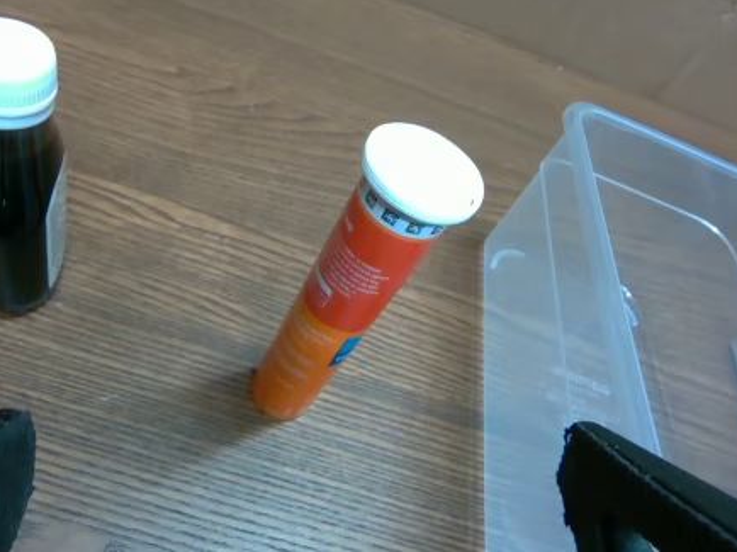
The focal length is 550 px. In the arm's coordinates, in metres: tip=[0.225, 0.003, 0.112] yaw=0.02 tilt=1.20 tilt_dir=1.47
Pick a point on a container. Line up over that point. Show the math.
Container: at (654, 257)
Going straight down, the gripper lands: below the picture
Gap right in the picture ≈ 0.275 m
Gap up in the picture ≈ 0.196 m
Picture right, in the arm's axes = (cos(yaw), sin(yaw)) = (cos(0.02), sin(0.02)) = (1.000, 0.020)
Picture up, in the arm's axes = (-sin(yaw), cos(yaw)) = (-0.020, 1.000)
Move = gap right * picture right + gap up * picture up = 0.275 * (1.000, 0.020) + 0.196 * (-0.020, 1.000) = (0.271, 0.202) m
New position = tip + move = (0.225, 0.003) + (0.271, 0.202) = (0.496, 0.205) m
Length of the move = sqrt(0.271^2 + 0.202^2) = 0.338 m
Already lined up (within 0.02 m)? 0.338 >= 0.02, so no
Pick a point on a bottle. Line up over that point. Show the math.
Bottle: at (0, 51)
Going straight down, the gripper lands: below the picture
Gap right in the picture ≈ -0.085 m
Gap up in the picture ≈ 0.110 m
Picture right, in the arm's axes = (cos(yaw), sin(yaw)) = (cos(0.02), sin(0.02)) = (1.000, 0.020)
Picture up, in the arm's axes = (-sin(yaw), cos(yaw)) = (-0.020, 1.000)
Move = gap right * picture right + gap up * picture up = -0.085 * (1.000, 0.020) + 0.110 * (-0.020, 1.000) = (-0.087, 0.108) m
New position = tip + move = (0.225, 0.003) + (-0.087, 0.108) = (0.138, 0.111) m
Length of the move = sqrt((-0.087)^2 + 0.108^2) = 0.139 m
Already lined up (within 0.02 m)? 0.139 >= 0.02, so no
